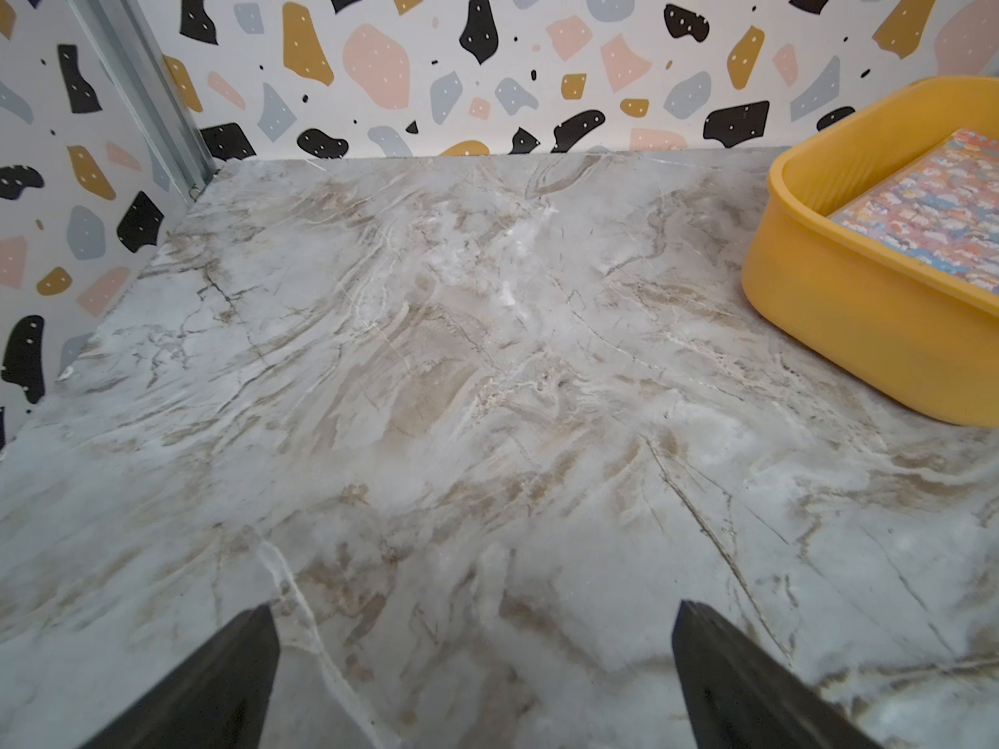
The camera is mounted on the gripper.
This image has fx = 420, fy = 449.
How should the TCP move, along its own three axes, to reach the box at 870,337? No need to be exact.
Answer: right by 18 cm, up by 2 cm, forward by 12 cm
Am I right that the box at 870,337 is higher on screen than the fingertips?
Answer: yes
